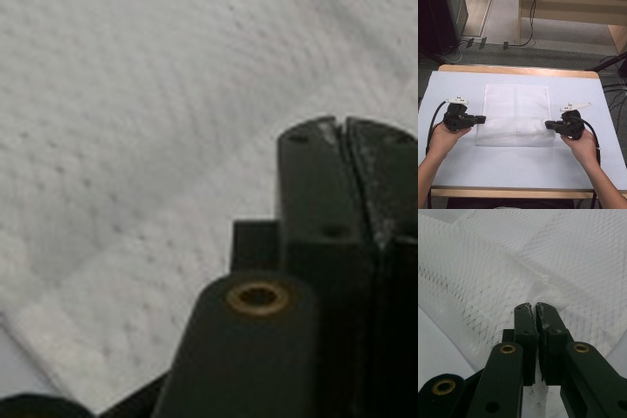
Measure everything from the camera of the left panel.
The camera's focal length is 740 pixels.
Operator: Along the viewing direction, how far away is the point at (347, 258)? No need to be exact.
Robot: 8 cm.
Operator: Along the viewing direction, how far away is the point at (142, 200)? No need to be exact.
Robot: 19 cm.
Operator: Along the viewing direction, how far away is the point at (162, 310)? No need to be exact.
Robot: 18 cm.
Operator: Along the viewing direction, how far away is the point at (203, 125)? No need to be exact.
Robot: 20 cm.
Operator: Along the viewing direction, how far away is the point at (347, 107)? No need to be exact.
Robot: 22 cm.
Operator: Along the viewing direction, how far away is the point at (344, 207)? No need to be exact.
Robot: 9 cm.
